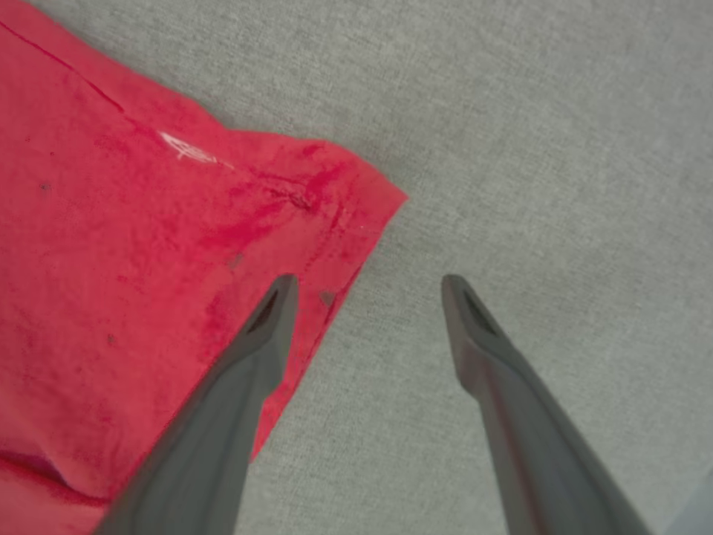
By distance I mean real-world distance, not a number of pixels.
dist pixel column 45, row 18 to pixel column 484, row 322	16.7 centimeters
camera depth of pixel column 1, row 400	14.1 centimeters
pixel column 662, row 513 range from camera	21.7 centimeters
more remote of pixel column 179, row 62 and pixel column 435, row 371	pixel column 435, row 371
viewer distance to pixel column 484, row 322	8.7 centimeters
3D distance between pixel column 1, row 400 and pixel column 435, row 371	17.9 centimeters
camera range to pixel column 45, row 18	11.5 centimeters
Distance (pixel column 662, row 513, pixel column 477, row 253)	22.4 centimeters
